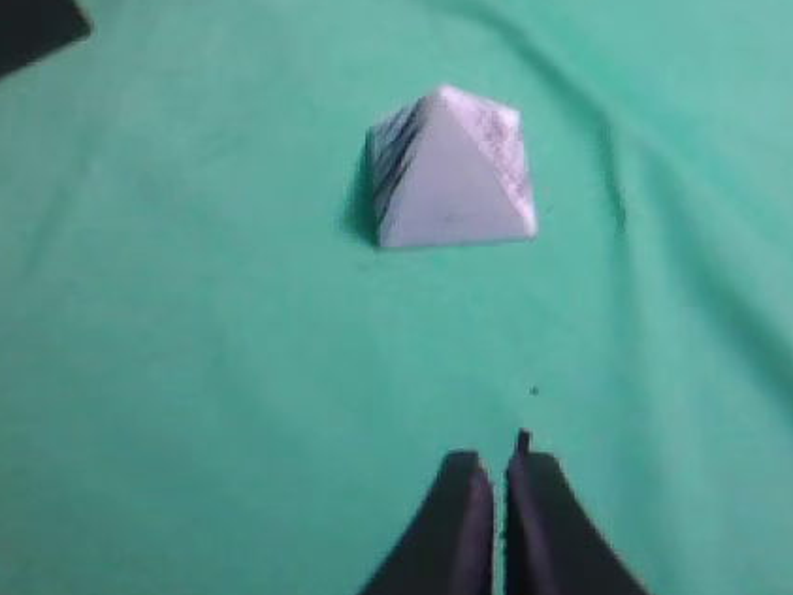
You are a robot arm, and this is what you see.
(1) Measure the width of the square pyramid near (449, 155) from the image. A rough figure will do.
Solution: roughly 6 centimetres
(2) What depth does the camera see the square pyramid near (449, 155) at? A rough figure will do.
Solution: roughly 32 centimetres
